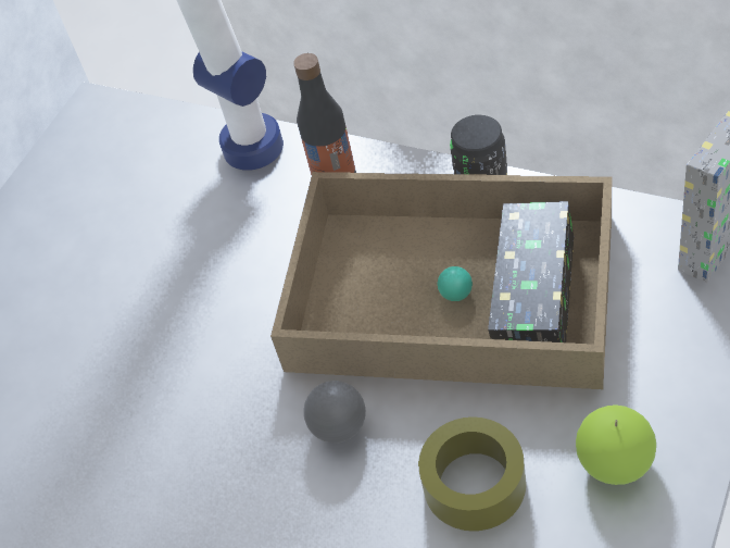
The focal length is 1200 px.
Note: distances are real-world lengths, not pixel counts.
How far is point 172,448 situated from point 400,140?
987 millimetres

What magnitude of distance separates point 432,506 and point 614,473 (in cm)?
19.5

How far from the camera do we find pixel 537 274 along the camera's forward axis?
139.0 centimetres

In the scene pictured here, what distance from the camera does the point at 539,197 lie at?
1.499 meters

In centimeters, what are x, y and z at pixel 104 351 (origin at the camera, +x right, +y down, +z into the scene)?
(-32.9, 9.8, 151.1)

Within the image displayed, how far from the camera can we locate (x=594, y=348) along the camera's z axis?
131.3 cm

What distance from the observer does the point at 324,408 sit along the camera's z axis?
132.8 cm

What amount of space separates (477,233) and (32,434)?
60.7 cm

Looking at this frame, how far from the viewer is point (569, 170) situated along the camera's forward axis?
82.97 inches

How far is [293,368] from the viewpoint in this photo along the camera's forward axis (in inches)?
56.62

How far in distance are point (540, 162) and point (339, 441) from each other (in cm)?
93.0

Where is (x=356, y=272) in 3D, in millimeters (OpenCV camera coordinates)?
(-10, -2, 1525)

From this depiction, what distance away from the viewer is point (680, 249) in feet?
4.665

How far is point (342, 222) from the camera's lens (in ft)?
5.189

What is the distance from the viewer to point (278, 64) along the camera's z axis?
7.225 feet

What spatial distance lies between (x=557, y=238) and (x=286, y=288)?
1.077ft

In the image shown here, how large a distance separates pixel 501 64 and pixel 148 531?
39.81 inches

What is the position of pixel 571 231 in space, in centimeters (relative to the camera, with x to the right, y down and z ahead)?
(25.6, -5.3, 147.9)
